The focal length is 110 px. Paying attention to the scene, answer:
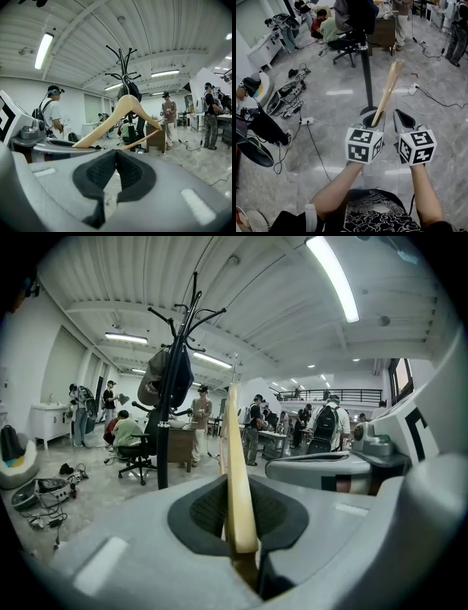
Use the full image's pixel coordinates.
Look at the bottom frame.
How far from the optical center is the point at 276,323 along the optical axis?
63.41 inches

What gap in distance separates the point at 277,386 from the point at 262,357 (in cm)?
203.5

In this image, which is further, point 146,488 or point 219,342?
point 219,342

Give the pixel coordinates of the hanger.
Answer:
(235, 471)

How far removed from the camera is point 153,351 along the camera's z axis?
2.822 metres

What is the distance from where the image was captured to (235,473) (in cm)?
8.7

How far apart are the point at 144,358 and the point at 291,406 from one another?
6.395 meters

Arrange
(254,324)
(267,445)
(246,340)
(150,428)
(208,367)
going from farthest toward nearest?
1. (208,367)
2. (267,445)
3. (246,340)
4. (254,324)
5. (150,428)

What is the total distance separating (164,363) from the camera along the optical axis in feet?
1.374

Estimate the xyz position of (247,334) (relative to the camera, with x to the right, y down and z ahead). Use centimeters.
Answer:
(29.0, -198.8, 210.7)

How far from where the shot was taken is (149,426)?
4.886 ft

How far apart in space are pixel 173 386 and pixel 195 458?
6.256ft

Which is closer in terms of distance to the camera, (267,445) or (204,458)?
(204,458)

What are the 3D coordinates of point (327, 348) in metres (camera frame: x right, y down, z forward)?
(2.129, -1.672, 1.793)

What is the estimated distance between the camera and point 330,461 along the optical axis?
0.237 ft

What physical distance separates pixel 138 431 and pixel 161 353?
1565mm

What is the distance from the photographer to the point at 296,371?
321.6 centimetres

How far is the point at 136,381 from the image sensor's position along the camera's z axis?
13.532ft
